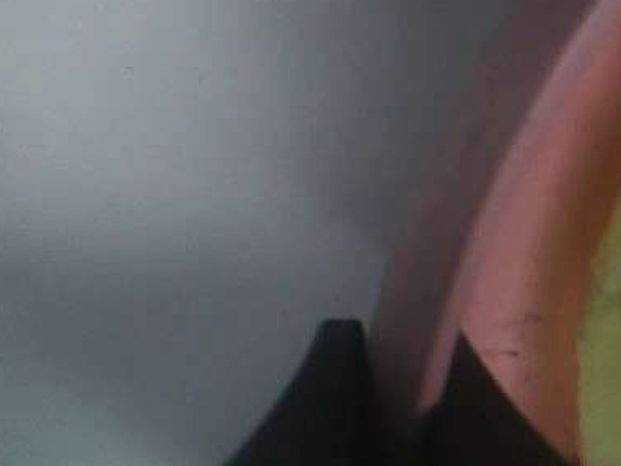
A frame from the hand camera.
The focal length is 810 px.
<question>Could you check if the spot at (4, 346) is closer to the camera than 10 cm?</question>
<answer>no</answer>
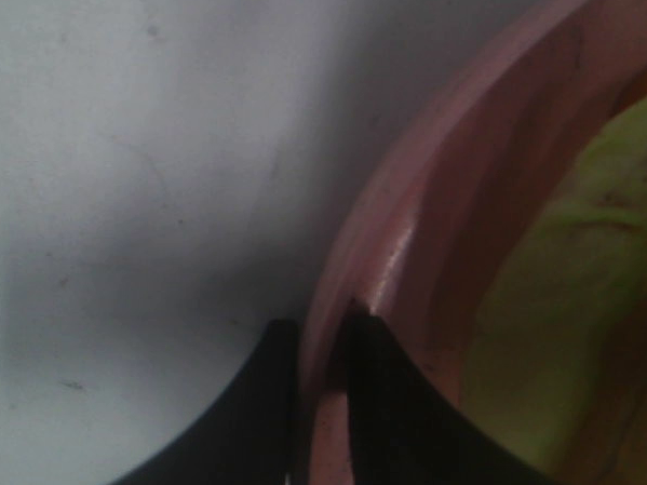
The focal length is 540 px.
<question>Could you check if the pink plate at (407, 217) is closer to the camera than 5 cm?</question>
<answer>no</answer>
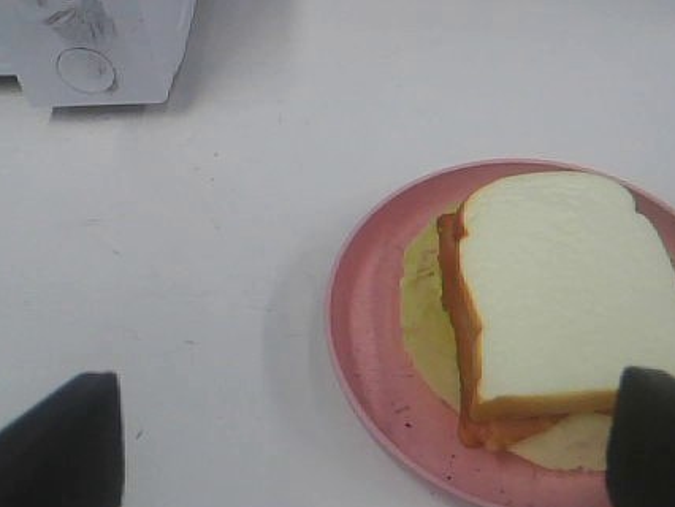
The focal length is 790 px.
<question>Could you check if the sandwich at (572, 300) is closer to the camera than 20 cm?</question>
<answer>no</answer>
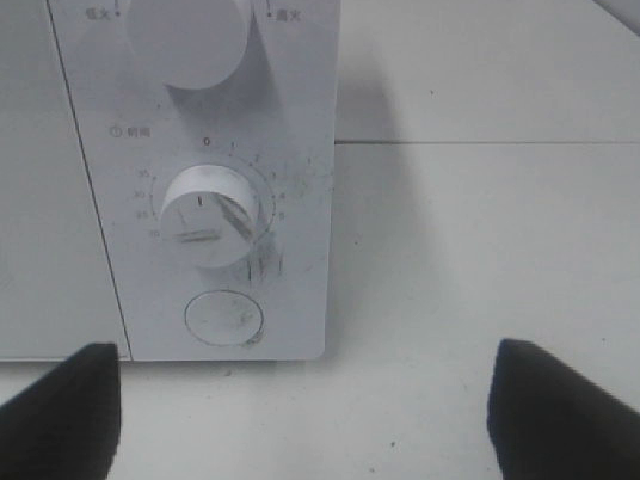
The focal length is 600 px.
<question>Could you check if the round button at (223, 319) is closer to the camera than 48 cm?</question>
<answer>yes</answer>
